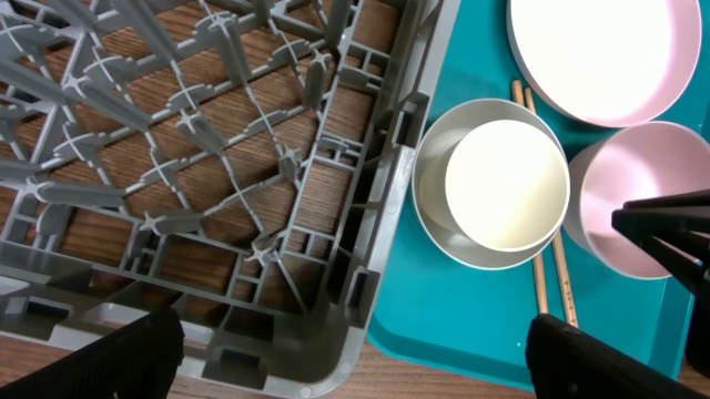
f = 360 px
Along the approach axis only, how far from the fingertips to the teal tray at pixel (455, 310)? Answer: 6.0 in
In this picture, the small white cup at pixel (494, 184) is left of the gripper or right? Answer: right
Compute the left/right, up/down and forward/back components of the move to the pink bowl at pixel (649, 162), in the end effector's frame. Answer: right: 9.7 in / down: 1.2 in / forward: 8.4 in
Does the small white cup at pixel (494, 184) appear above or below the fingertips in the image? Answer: above
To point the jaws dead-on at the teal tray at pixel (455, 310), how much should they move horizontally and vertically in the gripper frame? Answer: right: 3.2 in / down: 5.4 in
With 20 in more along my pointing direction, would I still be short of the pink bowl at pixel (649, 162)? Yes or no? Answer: no
